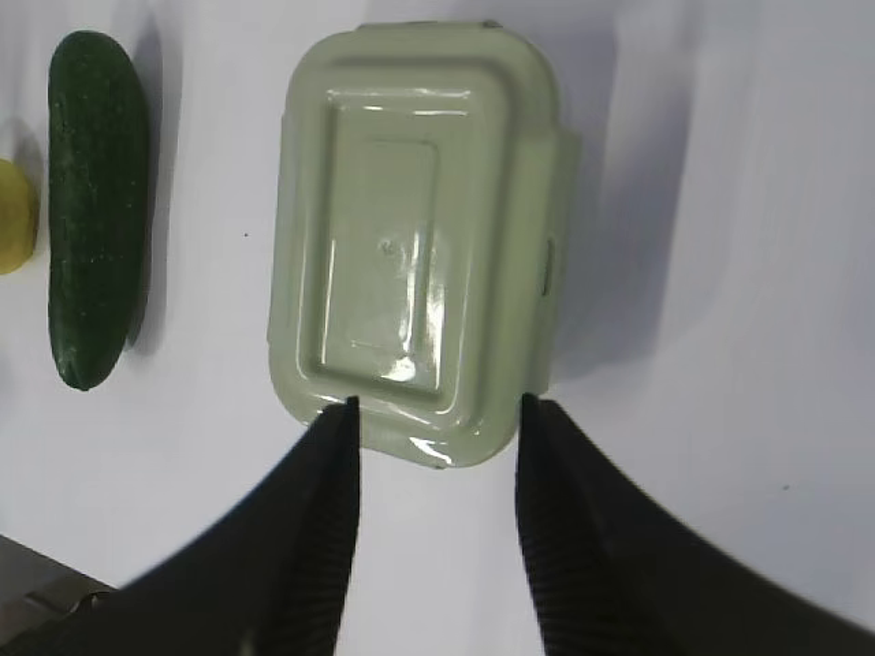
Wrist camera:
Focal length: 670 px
Q1. Report the lid @ (427, 167)'s offset above or below the gripper's aim line in the gripper's own frame. Use a full sentence.
A1. In the wrist view, the vertical jog that puts the tool tip in line with the lid @ (427, 167) is 2.5 cm up.

Q2. Report the cucumber @ (99, 112)'s offset above or below the gripper's aim line in the gripper's own frame. Use a full sentence.
A2. In the wrist view, the vertical jog that puts the tool tip in line with the cucumber @ (99, 112) is 2.4 cm up.

Q3. What's the sideways correction so the jaws line up with the cucumber @ (99, 112)? Use a full sentence.
A3. The left/right displacement of the cucumber @ (99, 112) relative to the tool tip is 15.1 cm left.

Q4. How far into the scene is the lid @ (427, 167), counting from the camera? Use a full sentence.
A4. The z-distance from the camera to the lid @ (427, 167) is 21.1 cm.

Q5. If the gripper moves 70 cm in the direction it points, is it still short of the lemon @ (17, 192), or not? Yes or no?
A5. no

